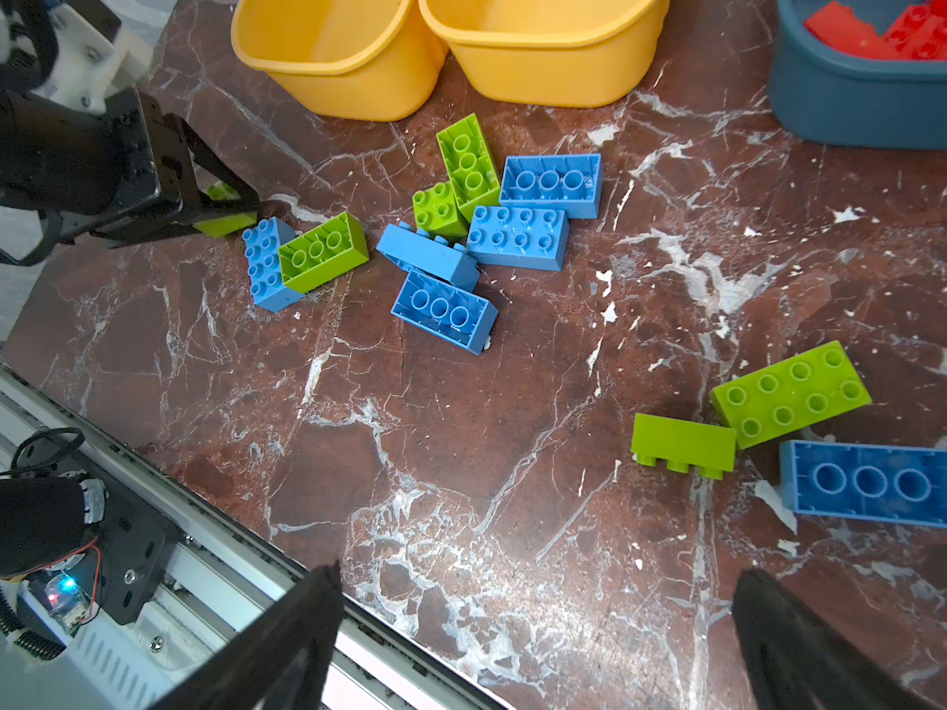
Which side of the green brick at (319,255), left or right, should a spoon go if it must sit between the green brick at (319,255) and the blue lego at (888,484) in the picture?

right

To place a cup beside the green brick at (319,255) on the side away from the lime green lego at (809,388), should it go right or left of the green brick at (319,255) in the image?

left

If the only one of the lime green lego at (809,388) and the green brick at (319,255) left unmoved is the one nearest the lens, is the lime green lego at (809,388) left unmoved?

yes

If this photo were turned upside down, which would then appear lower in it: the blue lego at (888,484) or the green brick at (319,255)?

the green brick

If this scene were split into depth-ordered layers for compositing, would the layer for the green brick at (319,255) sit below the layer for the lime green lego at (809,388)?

yes

